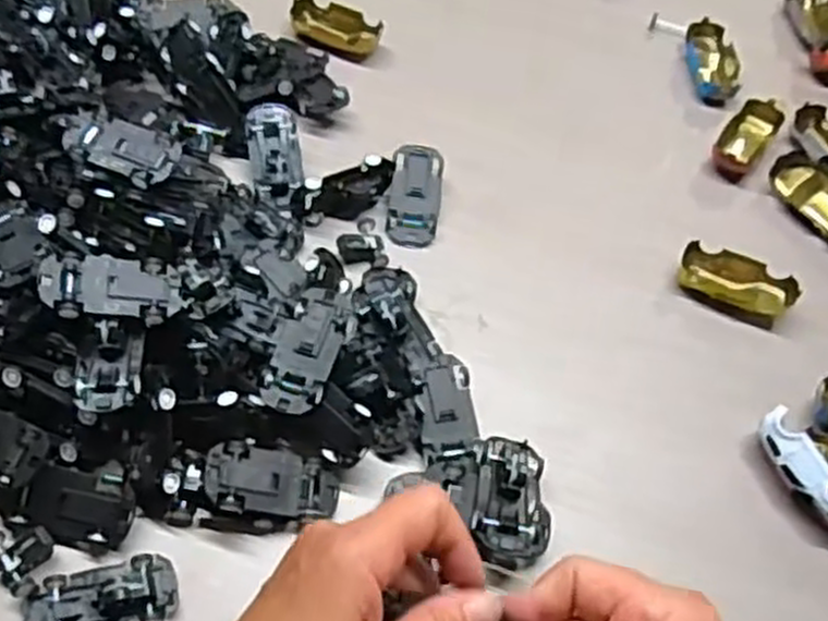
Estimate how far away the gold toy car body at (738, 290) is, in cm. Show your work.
Opposite edges: (680, 257), (793, 305)
Real size ≈ 7.1 cm
Apparent size = √((793 − 680)² + (305 − 257)²) = 123 px
Focal length ≈ 870 px
Distance = focal length × real size / apparent size = 870 × 7.1 / 123 = 50.2 cm
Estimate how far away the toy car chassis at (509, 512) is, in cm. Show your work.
Opposite edges: (524, 441), (504, 570)
Real size ≈ 6.3 cm
Apparent size = √((524 − 504)² + (570 − 441)²) = 131 px
Distance = focal length × real size / apparent size = 870 × 6.3 / 131 = 41.8 cm
